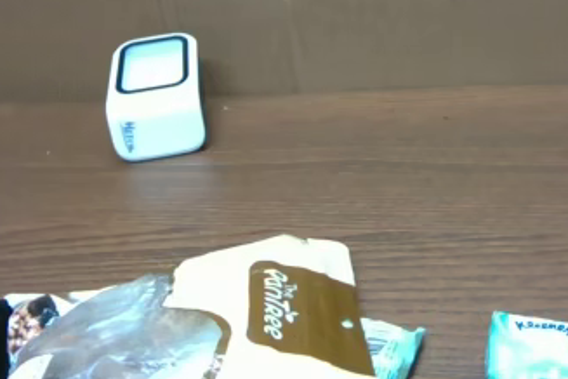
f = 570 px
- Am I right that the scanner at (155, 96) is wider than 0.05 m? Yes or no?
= yes
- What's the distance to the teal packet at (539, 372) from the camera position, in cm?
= 25.8
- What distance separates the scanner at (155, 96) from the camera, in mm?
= 535
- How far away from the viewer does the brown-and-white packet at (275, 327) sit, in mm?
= 275
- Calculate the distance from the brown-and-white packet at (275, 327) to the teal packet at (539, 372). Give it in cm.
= 12.5
